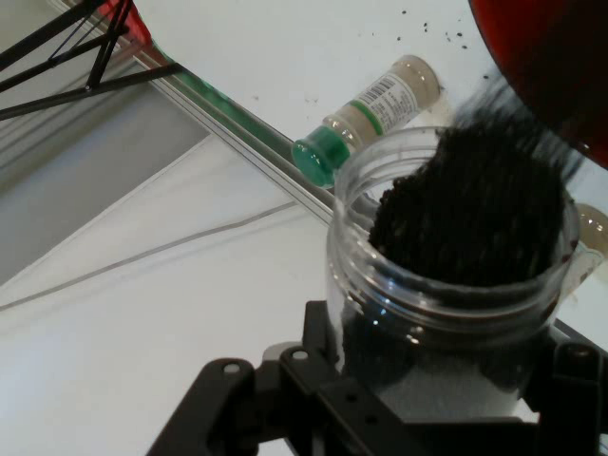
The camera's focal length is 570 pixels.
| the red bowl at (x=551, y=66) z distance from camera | 23 centimetres |
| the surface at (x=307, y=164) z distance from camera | 37 centimetres |
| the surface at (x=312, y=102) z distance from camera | 57 centimetres |
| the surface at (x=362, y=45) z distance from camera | 43 centimetres |
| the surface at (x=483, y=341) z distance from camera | 14 centimetres |
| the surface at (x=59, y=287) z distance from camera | 92 centimetres |
